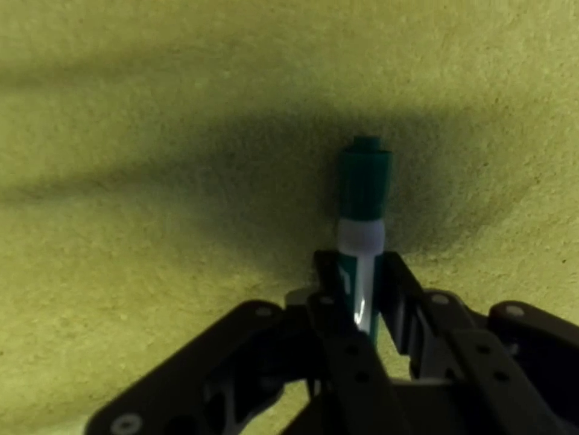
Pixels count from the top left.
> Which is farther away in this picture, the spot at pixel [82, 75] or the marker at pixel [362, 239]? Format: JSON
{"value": "marker at pixel [362, 239]"}
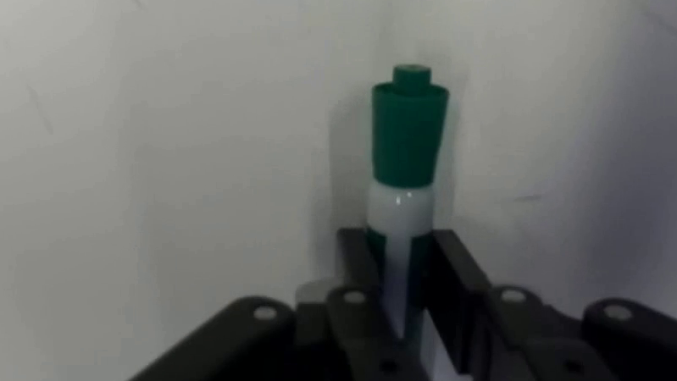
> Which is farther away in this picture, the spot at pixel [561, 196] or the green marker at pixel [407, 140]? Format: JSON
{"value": "spot at pixel [561, 196]"}
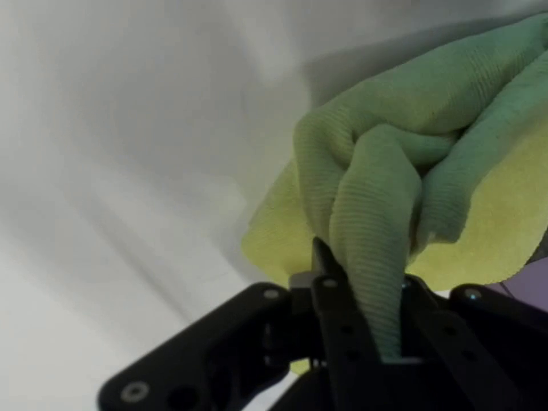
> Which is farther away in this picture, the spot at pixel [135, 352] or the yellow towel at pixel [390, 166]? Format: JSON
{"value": "spot at pixel [135, 352]"}
